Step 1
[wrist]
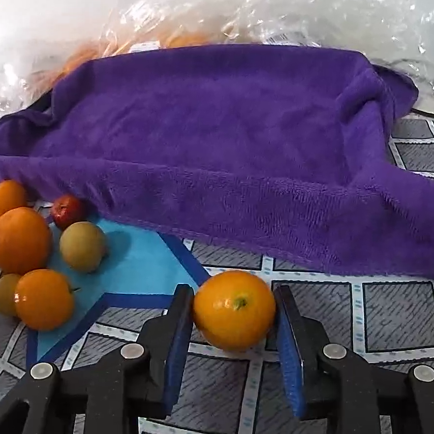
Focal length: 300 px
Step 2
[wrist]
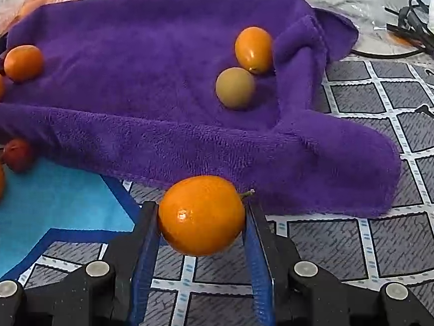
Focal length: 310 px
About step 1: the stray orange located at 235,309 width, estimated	3.0 cm
